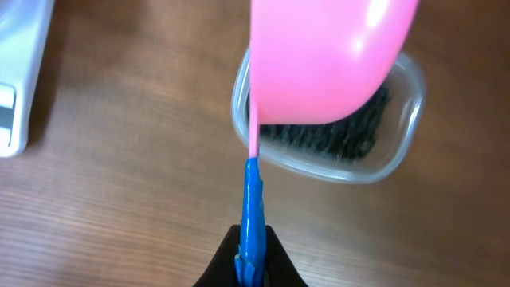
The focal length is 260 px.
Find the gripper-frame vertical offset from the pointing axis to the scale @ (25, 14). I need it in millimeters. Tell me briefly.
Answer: Approximately 80 mm up.
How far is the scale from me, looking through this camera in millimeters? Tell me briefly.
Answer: Close to 211 mm.
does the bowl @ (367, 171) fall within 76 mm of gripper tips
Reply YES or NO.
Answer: NO.
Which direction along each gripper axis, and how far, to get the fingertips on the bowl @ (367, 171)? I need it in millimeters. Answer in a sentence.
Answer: Move 104 mm right, 49 mm down and 131 mm forward.
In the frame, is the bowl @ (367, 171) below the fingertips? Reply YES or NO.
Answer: NO.
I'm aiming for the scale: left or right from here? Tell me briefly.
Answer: The scale? left.
